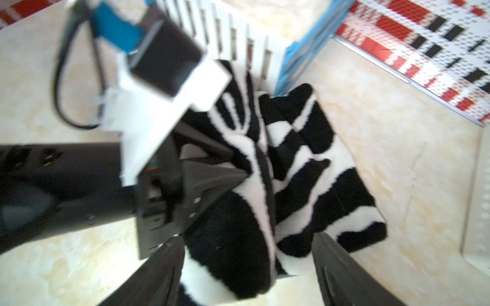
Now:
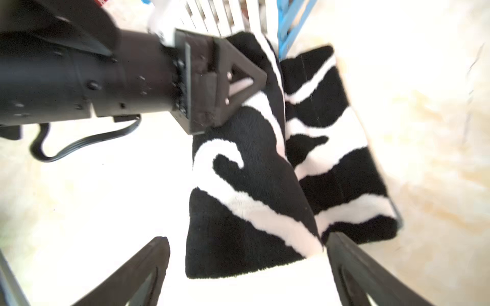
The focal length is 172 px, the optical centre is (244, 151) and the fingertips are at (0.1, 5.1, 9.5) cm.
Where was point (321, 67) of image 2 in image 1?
[307, 103]
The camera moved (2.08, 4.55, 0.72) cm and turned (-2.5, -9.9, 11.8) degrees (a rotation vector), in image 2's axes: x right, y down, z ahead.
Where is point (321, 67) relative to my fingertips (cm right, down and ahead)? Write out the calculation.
In image 1: (307, 103)
Lens distortion: small, but non-square pixels can throw off triangulation
Estimated depth: about 26.3 cm
Right of the camera: about 11.8 cm
Down from the camera: about -12.0 cm
From the fingertips = (right, down, depth) - fingertips = (11.8, -12.0, 26.3) - (0.1, 5.1, 9.5) = (11.7, -17.1, 16.8) cm
Between the fingers? no
